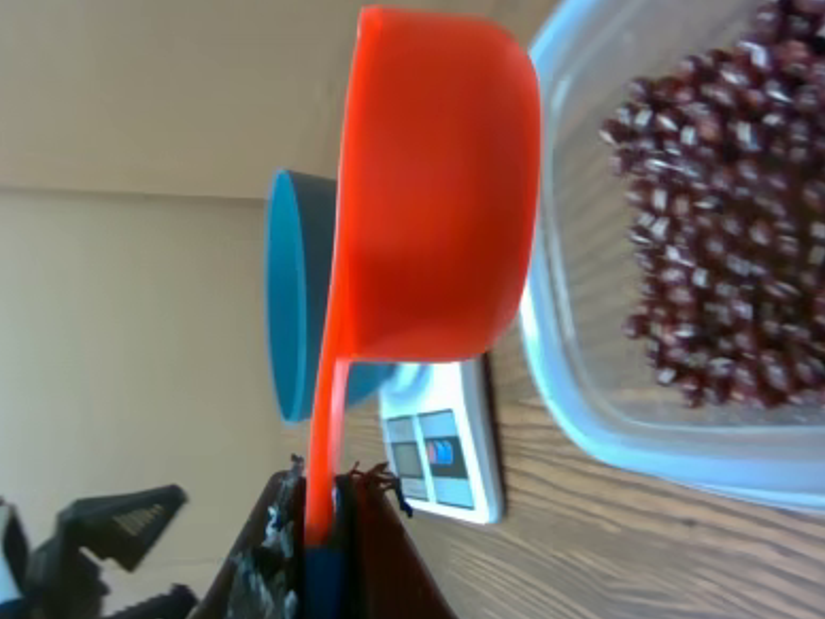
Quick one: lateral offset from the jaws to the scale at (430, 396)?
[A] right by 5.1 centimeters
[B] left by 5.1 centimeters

[A] right by 5.1 centimeters

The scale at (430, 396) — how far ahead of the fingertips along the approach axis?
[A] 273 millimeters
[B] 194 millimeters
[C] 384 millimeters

[A] 273 millimeters

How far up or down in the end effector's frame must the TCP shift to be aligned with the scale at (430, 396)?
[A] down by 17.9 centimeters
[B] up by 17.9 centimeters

[A] down by 17.9 centimeters

